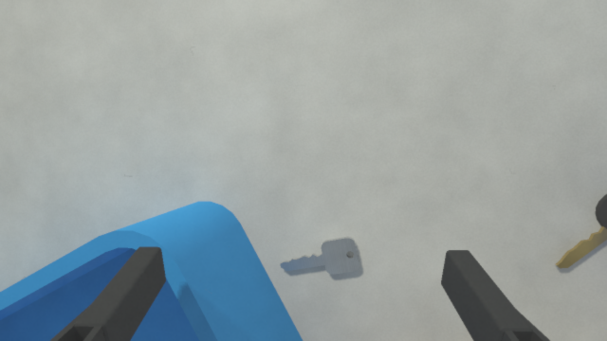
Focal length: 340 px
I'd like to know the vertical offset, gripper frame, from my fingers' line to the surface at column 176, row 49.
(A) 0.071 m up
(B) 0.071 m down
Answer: (A)
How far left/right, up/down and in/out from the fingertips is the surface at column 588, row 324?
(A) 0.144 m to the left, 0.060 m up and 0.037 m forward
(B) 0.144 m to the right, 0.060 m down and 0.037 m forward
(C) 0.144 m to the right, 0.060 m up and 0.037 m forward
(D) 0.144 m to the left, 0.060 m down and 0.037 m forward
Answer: (B)
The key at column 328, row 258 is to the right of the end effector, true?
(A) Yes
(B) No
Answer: (A)
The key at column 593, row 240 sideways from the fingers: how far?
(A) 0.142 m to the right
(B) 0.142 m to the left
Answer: (A)
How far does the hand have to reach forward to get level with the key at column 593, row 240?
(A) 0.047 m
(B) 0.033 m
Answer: (A)
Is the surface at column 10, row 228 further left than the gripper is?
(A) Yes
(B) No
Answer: (A)
